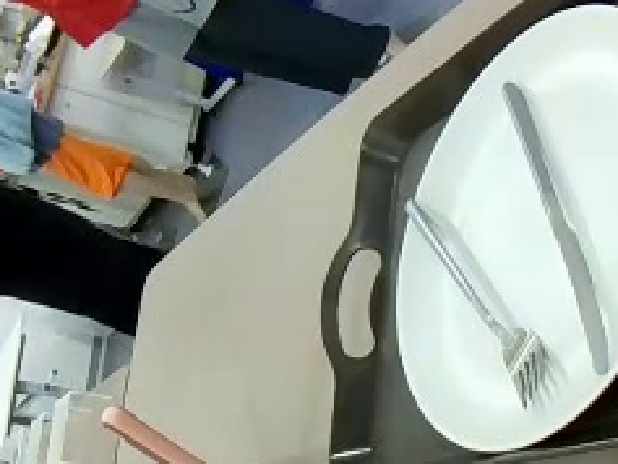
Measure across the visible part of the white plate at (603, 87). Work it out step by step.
Actual size ≈ 25.3 cm
Edges: (480, 448), (611, 9)
Size in pixels = √((611 - 480)² + (448 - 9)²) = 458 px
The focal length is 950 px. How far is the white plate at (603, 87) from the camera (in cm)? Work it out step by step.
Depth = focal length · actual size / size in pixels = 950 · 25.3 / 458 = 52.5 cm
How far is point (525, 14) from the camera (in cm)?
56.6
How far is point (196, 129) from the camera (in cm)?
480.8
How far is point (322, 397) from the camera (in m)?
0.742
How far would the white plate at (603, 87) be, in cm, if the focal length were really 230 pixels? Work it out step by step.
Depth = focal length · actual size / size in pixels = 230 · 25.3 / 458 = 12.7 cm
